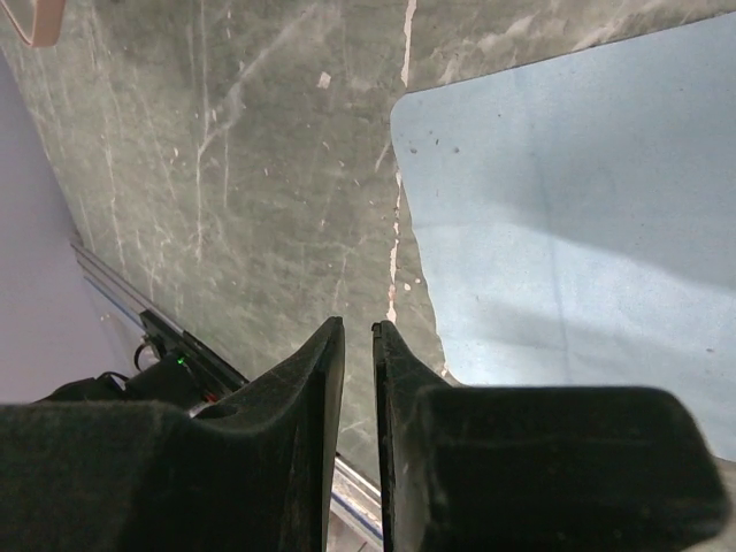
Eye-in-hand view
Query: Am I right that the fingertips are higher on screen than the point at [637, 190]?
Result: no
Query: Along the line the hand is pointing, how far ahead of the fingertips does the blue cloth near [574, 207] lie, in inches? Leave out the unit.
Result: 1.2
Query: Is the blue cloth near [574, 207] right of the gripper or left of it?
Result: right
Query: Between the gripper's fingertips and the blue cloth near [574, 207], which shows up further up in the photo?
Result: the blue cloth near [574, 207]
